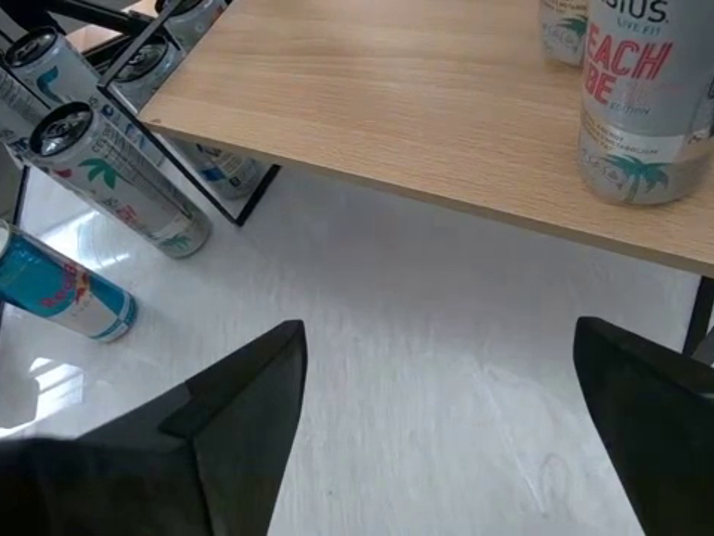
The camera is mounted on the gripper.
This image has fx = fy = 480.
Could you estimate how far the surface at (57,367) is from the camera? In cm, please.
Answer:
48.0 centimeters
Taking the surface at (445,160) as the closer one, how much farther is the surface at (341,393)? In cm, please.
Answer:
11.5 centimeters
depth from camera for the surface at (23,492)
In cm, please.
Answer:
3.8 centimeters
Going by depth from the camera, is the surface at (649,490) the nearer one relative to the surface at (42,88)? (yes/no)
Answer:
yes
What depth would a depth sensor at the camera report for the surface at (226,185)? In cm, please.
Answer:
48.6 centimeters
Based on this photo, what's the distance between the surface at (226,185) and the surface at (42,88)? In cm, please.
Answer:
18.9 centimeters
